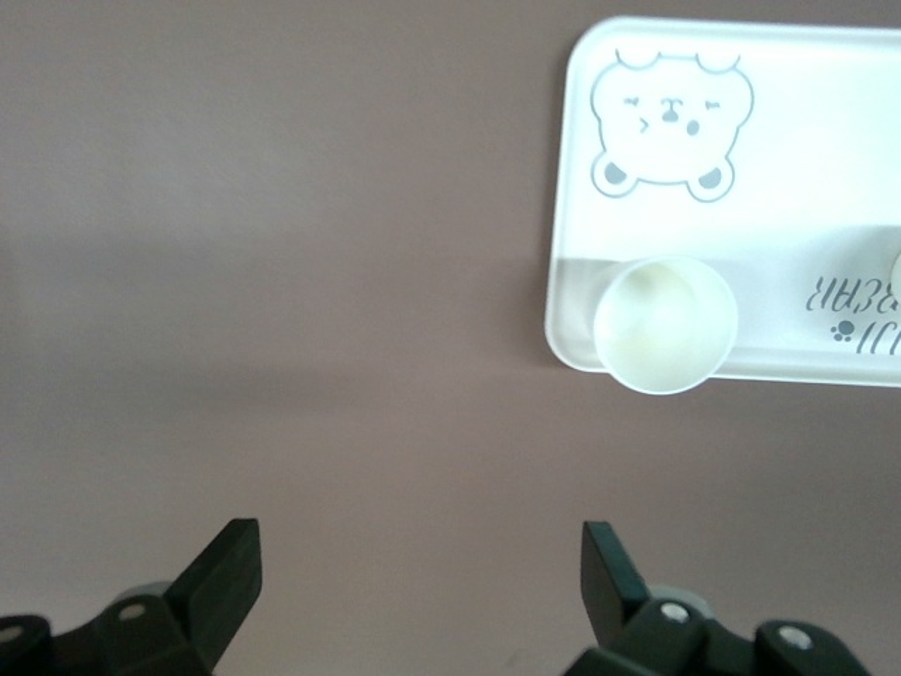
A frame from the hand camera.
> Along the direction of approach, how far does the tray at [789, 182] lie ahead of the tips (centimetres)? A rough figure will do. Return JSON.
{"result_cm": 20}
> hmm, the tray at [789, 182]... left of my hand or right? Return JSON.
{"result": "right"}
